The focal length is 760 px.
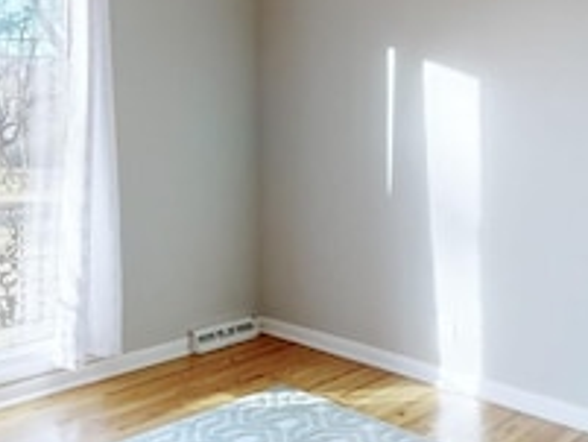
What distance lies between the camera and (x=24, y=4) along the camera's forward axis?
10.8ft

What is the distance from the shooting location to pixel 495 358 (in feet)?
12.0

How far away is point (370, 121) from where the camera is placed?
4009 millimetres

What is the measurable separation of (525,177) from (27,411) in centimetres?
239

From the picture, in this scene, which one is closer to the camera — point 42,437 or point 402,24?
point 42,437

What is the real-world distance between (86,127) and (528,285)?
2099 millimetres

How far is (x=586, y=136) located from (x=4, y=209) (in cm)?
253

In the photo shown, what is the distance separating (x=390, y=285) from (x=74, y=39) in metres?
2.00

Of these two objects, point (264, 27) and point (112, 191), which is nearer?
point (112, 191)

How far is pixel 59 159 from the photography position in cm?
350

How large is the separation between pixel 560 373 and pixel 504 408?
0.30 metres

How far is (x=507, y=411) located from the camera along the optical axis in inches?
140

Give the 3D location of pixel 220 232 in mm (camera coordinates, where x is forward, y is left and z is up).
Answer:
(4376, 436, -48)

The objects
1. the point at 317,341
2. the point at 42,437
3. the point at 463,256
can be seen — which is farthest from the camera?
the point at 317,341

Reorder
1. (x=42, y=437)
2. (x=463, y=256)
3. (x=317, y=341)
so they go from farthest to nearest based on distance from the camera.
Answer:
(x=317, y=341) → (x=463, y=256) → (x=42, y=437)

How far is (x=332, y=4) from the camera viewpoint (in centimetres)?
409

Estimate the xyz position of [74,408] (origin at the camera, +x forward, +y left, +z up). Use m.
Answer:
(3.42, 0.99, -0.81)

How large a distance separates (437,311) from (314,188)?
3.14 feet

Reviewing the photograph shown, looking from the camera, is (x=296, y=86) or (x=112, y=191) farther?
(x=296, y=86)

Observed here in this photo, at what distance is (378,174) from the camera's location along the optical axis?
401cm

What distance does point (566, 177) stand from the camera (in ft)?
10.9

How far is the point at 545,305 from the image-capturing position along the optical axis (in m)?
3.45

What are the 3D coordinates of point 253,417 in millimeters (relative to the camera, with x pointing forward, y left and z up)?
(3360, 193, -809)
